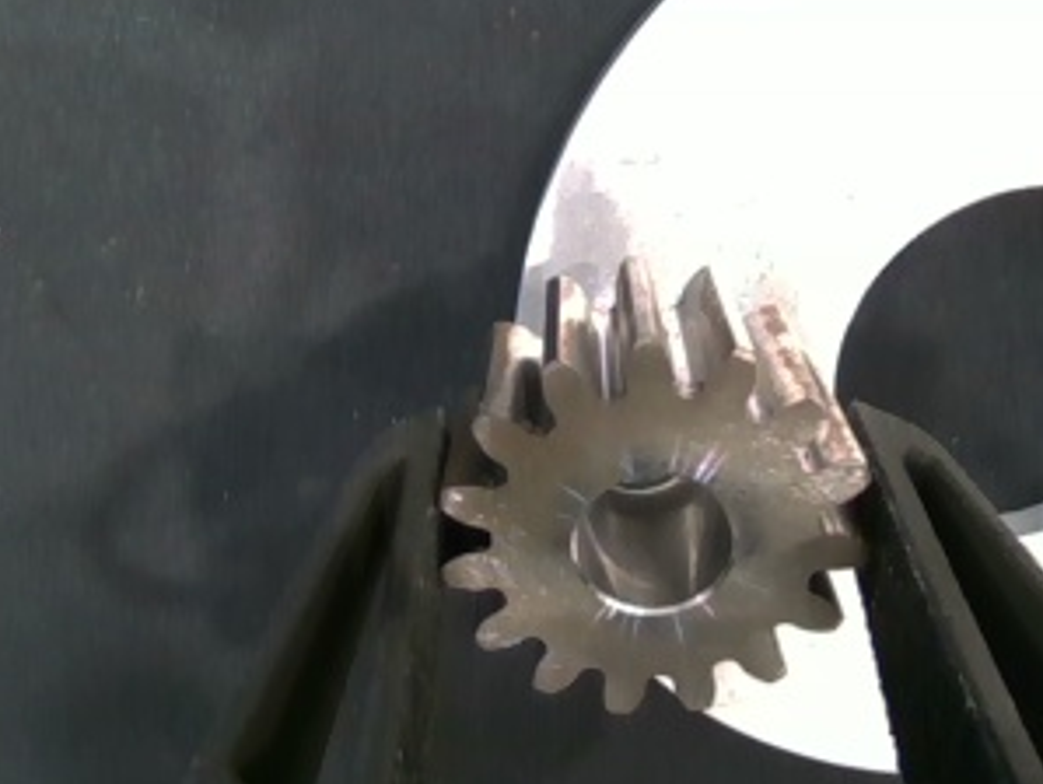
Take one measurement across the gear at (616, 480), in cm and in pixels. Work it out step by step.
True size: about 3.8 cm
Edges: (475, 433), (860, 561)
Size in the image = sqrt((860 - 475)^2 + (561 - 433)^2) = 406 px
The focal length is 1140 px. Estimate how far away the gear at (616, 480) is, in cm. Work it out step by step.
Depth = focal length * true size / size in the image = 1140 * 3.8 / 406 = 10.7 cm
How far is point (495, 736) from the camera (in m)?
0.190
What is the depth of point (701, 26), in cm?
13.5
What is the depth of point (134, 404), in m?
0.165
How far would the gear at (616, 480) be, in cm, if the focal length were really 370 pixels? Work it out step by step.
Depth = focal length * true size / size in the image = 370 * 3.8 / 406 = 3.5 cm
